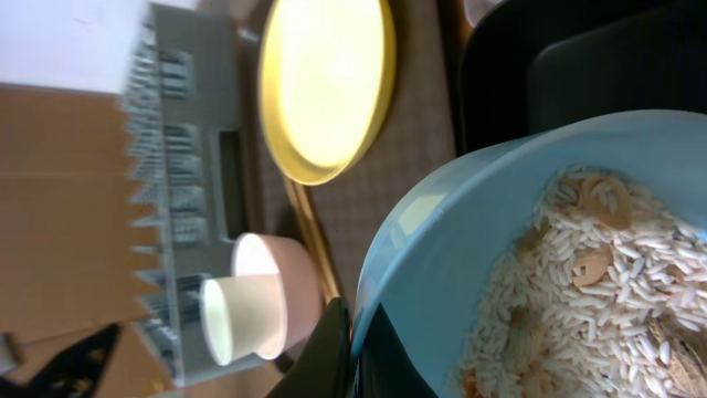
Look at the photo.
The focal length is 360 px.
closer: the surface at (x=654, y=75) or the pinkish bowl at (x=301, y=290): The surface at (x=654, y=75)
camera-to-small white cup at (x=231, y=321) distance: 29.3 cm
true distance the pinkish bowl at (x=301, y=290) to the small white cup at (x=231, y=321): 6.2 cm
range the surface at (x=402, y=43) to the surface at (x=173, y=376): 47.3 cm
3D distance between the surface at (x=330, y=22) and the surface at (x=654, y=75): 22.4 cm
farther one between the surface at (x=330, y=22) and the surface at (x=173, y=376): The surface at (x=173, y=376)
